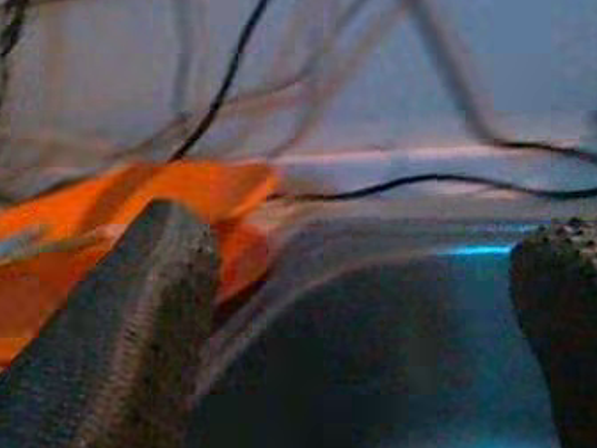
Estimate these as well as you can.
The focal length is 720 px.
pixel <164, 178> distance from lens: 54.9 cm
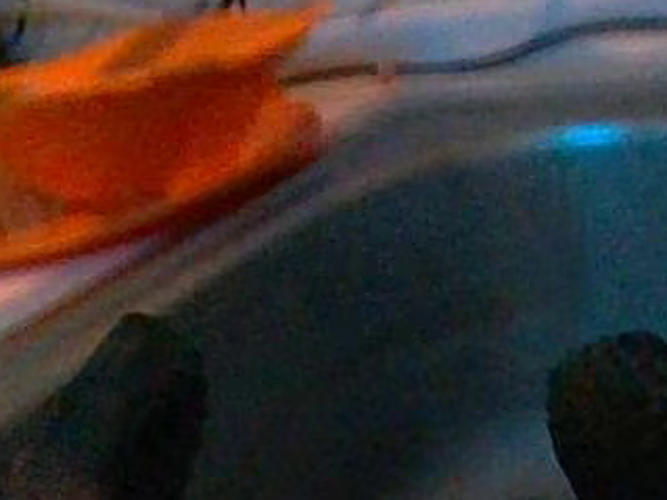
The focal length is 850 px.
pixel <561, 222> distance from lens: 35.2 cm
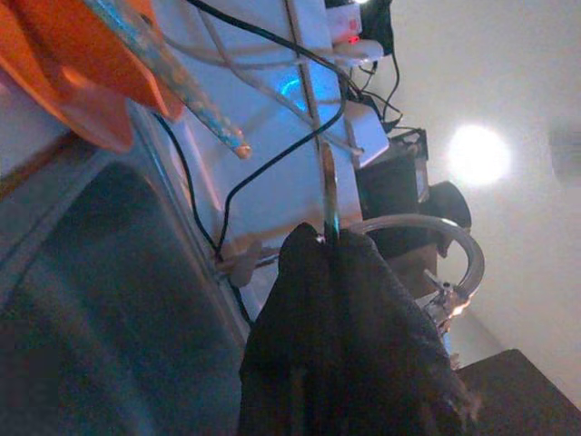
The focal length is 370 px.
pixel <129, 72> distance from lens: 21.1 cm
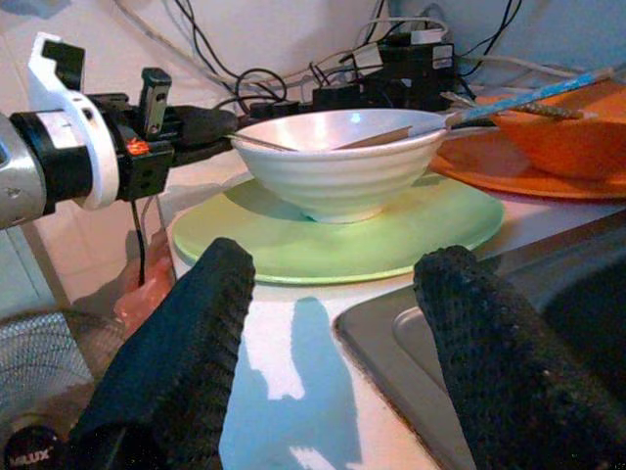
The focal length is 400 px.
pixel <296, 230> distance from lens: 28.2 cm
